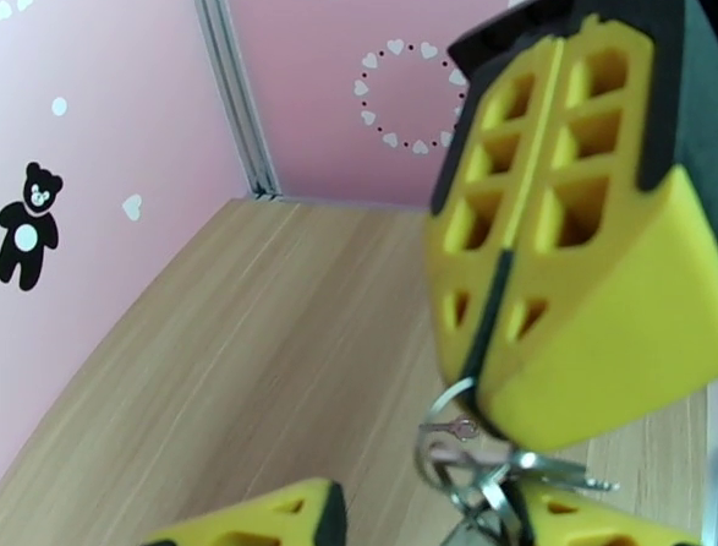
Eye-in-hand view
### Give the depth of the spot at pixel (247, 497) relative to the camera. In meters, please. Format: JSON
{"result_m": 0.409}

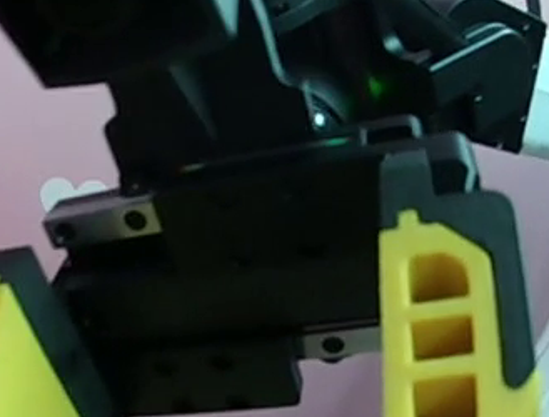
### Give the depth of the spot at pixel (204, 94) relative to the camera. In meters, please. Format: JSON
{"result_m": 0.160}

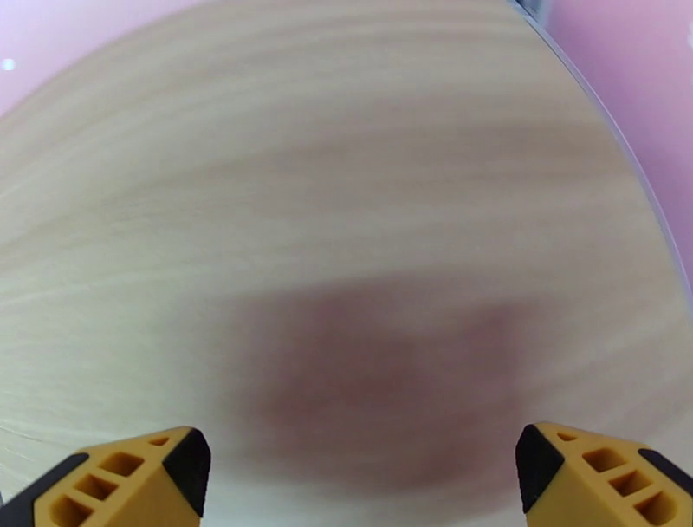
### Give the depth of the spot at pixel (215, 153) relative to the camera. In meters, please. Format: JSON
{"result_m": 0.185}

